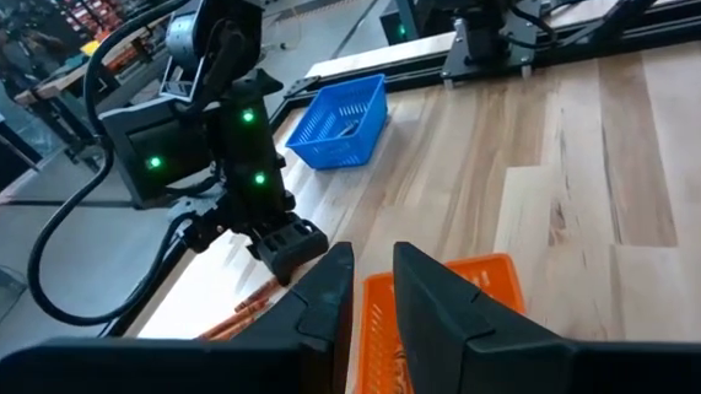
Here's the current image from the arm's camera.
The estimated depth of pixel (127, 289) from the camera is 2.051 metres.
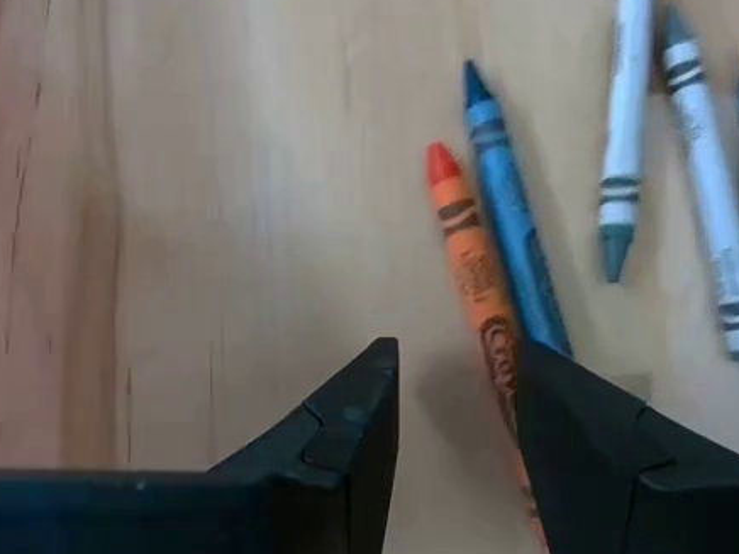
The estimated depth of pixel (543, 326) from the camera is 0.116 metres.
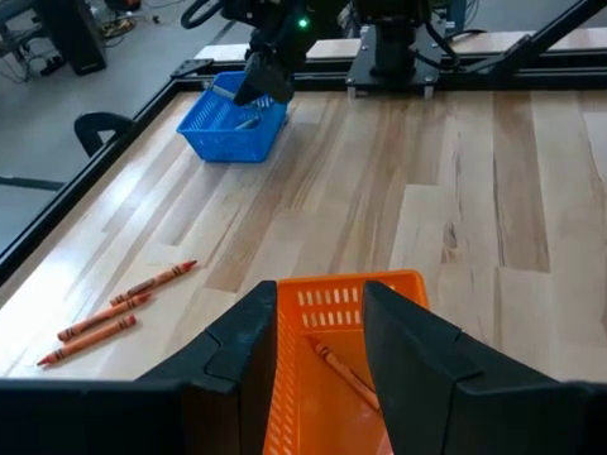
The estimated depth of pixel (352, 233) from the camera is 0.418 metres.
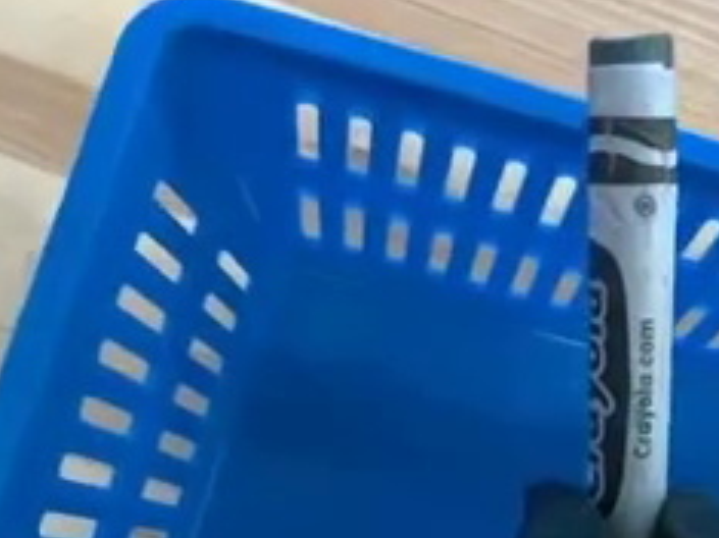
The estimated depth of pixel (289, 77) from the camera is 0.127 metres.
